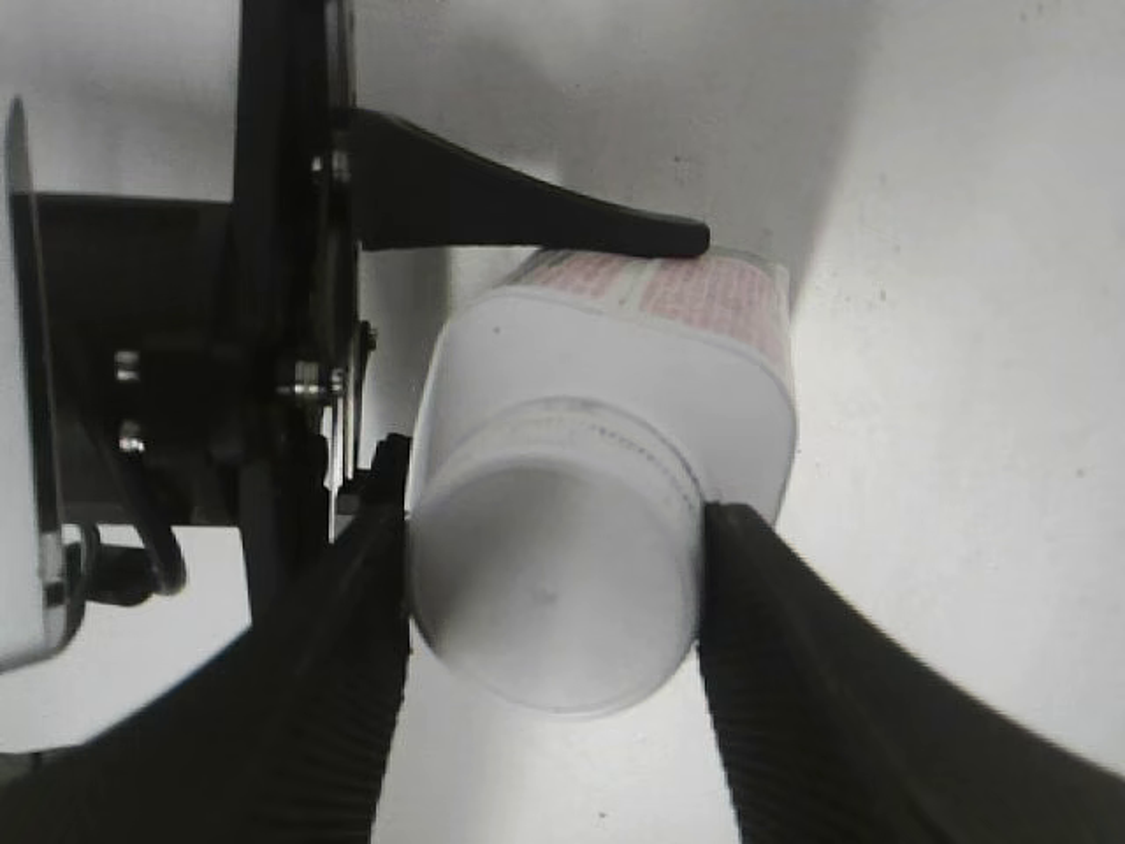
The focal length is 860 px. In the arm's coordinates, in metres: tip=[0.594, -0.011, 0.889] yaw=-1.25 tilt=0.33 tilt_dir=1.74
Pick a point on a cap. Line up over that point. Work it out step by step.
Cap: pixel (549, 579)
Going straight down, the gripper lands at: (558, 570)
Gap right in the picture ≈ 0.002 m
Gap up in the picture ≈ 0.005 m
Picture right, in the arm's axes = (cos(yaw), sin(yaw)) = (cos(-1.25), sin(-1.25)) = (0.315, -0.949)
Picture up, in the arm's axes = (-sin(yaw), cos(yaw)) = (0.949, 0.315)
Move = gap right × picture right + gap up × picture up = 0.002 × (0.315, -0.949) + 0.005 × (0.949, 0.315) = (0.005, 0.000) m
Goal = tip + move = (0.594, -0.011) + (0.005, 0.000) = (0.599, -0.011) m
Distance to move = √(0.005² + 0.000²) = 0.005 m
Lined up already (within 0.02 m)? 0.005 < 0.02, so yes
